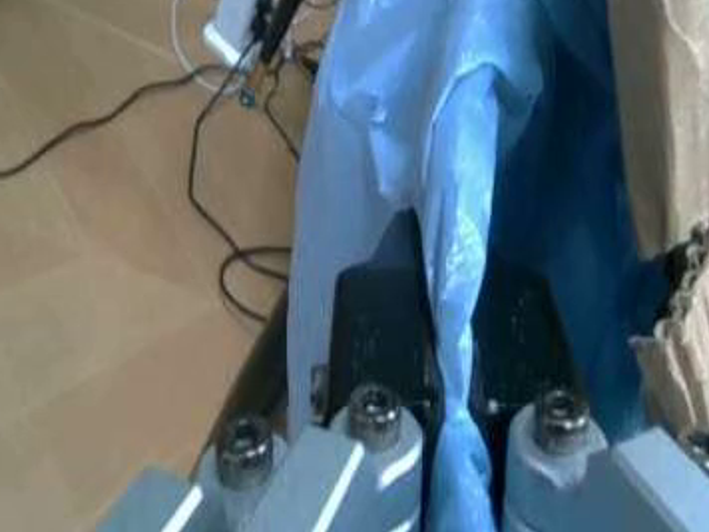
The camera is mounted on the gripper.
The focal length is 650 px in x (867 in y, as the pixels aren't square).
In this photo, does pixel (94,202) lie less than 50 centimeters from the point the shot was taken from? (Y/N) N
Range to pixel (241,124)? 122.9 centimeters
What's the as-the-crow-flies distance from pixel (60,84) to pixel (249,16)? 35.1 centimeters
